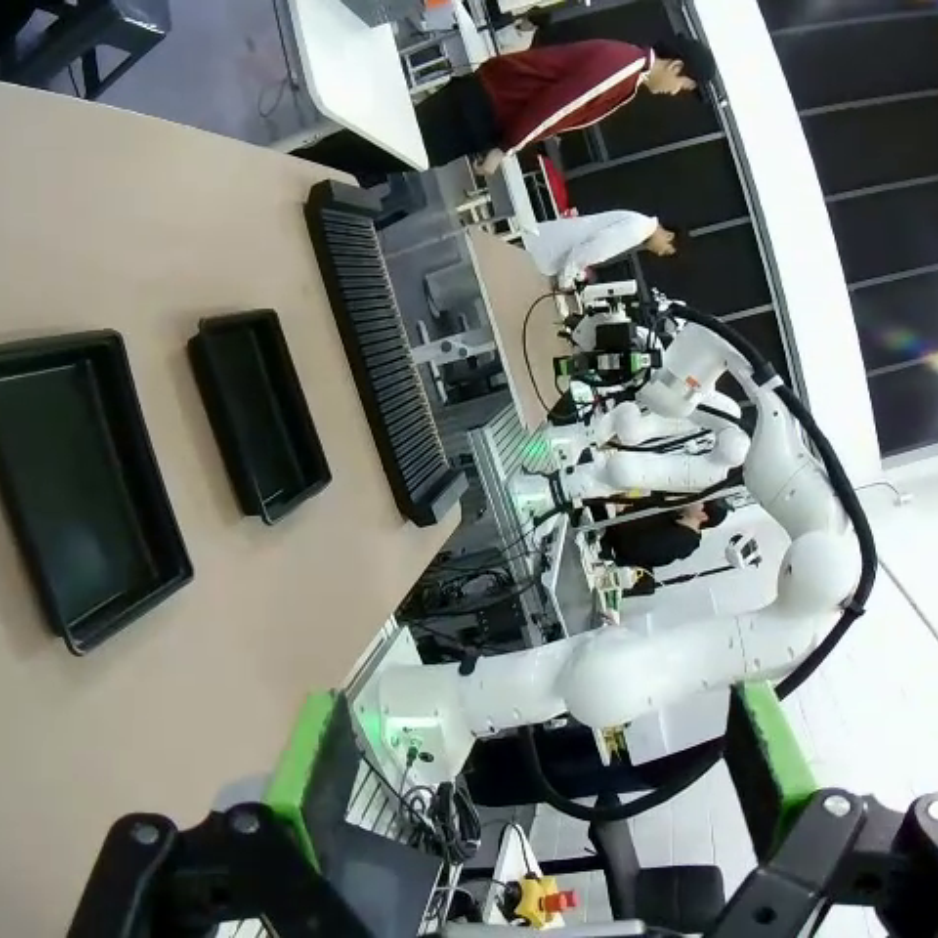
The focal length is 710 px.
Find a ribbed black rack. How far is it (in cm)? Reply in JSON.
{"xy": [426, 487], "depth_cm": 101.4}
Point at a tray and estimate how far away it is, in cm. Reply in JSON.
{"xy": [65, 438], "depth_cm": 41.3}
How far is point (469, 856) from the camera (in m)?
1.11
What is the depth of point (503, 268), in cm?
200.8
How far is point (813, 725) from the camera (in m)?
3.23
